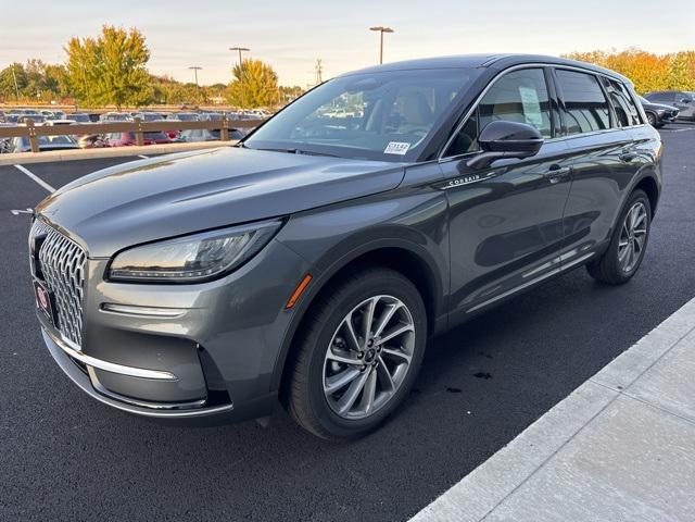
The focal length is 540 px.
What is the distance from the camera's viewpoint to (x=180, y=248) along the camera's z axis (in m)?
1.96

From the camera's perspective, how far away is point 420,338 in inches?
108

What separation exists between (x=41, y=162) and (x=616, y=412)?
14.1 m

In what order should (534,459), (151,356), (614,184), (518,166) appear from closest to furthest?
(151,356)
(534,459)
(518,166)
(614,184)

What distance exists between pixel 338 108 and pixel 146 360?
7.02ft

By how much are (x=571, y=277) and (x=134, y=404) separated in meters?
4.00

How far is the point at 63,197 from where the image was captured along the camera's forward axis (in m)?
2.58

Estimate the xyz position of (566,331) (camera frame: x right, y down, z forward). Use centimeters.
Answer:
(151, 48, 376)

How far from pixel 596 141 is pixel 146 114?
31.8 m

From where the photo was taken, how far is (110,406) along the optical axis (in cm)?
211

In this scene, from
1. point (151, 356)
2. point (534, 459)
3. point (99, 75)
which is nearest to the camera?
point (151, 356)

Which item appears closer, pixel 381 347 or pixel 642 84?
pixel 381 347

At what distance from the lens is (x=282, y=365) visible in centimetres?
215

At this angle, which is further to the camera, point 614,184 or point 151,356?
point 614,184

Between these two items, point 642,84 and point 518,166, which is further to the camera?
point 642,84

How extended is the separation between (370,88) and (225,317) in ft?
6.90

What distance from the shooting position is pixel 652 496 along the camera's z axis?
216cm

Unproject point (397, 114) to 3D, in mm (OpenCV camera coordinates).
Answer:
(291, -843, 3143)

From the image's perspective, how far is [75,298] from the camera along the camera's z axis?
2135 mm

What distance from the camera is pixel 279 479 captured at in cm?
233

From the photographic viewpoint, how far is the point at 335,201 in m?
2.26

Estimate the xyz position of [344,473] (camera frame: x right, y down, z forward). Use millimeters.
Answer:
(-12, 921, 2361)

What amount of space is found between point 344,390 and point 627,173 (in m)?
2.99
